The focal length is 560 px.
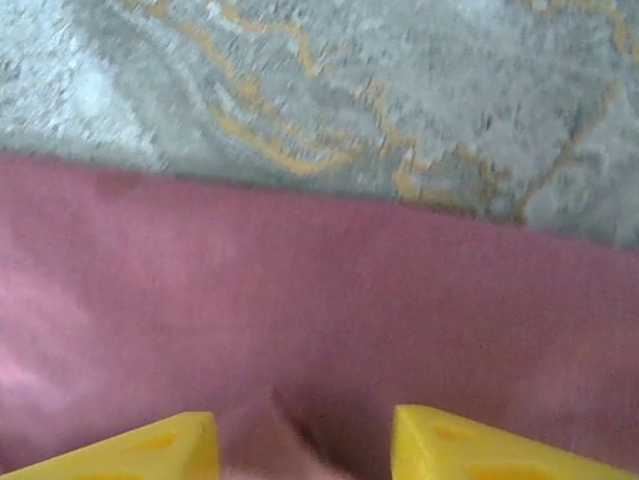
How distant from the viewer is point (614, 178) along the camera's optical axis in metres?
0.100

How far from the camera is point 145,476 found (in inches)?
2.74

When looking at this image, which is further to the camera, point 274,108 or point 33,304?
point 33,304

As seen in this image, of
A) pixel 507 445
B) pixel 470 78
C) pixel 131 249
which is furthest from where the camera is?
pixel 131 249

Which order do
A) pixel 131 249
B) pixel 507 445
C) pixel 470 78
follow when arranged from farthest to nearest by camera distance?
pixel 131 249, pixel 470 78, pixel 507 445

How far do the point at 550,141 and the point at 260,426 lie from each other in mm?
78

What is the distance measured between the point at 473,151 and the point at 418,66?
20 millimetres

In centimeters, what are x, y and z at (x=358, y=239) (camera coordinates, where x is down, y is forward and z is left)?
(0.0, 10.8, -0.7)

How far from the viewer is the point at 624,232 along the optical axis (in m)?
0.102

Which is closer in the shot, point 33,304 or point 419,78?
point 419,78

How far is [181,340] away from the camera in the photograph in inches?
4.81

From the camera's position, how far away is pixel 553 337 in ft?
0.317

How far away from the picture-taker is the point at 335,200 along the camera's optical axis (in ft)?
0.375

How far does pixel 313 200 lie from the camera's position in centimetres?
11.5

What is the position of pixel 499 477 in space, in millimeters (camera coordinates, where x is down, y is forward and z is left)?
(31, 73, -23)

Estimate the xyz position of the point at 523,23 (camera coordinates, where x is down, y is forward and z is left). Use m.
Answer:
(-0.039, 0.100, -0.037)

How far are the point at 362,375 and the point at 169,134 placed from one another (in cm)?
7.0

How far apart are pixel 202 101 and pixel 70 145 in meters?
0.040

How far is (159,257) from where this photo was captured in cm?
12.3

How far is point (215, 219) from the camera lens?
0.119m

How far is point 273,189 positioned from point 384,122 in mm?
28

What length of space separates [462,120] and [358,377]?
53mm

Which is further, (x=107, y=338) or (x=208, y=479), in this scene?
(x=107, y=338)
